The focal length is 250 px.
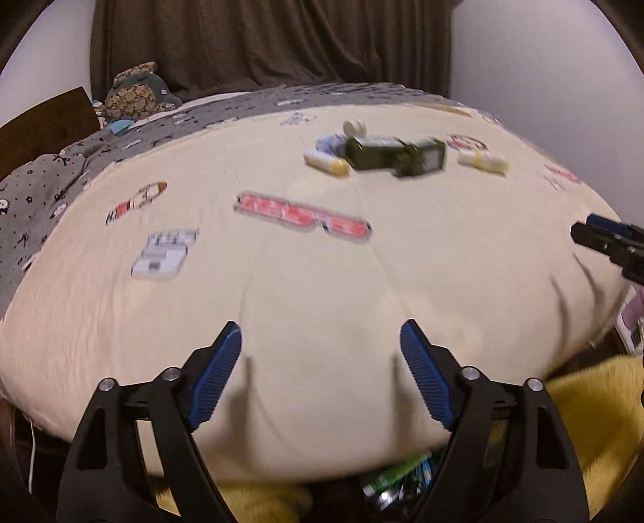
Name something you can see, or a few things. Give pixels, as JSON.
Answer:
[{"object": "bag", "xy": [397, 481]}]

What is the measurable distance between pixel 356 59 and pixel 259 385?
1.749 metres

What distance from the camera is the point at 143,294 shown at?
167mm

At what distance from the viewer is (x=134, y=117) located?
1.024 metres

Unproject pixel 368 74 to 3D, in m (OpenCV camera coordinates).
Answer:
(0.295, -1.170, 1.234)

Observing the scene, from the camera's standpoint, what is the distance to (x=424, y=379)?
0.264 feet

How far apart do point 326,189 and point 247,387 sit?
0.207 m

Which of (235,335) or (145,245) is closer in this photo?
(235,335)

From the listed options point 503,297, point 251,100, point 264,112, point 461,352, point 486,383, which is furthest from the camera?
point 251,100

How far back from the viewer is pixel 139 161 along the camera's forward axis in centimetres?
44.1

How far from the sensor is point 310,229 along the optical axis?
0.696ft

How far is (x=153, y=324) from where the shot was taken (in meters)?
0.149

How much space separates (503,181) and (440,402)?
0.348 m

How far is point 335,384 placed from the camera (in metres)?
0.127

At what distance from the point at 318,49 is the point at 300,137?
128.2 cm

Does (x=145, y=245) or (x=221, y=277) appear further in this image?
(x=145, y=245)

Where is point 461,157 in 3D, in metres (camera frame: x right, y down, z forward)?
(0.206, -0.149, 0.302)

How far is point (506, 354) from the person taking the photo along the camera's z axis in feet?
0.411
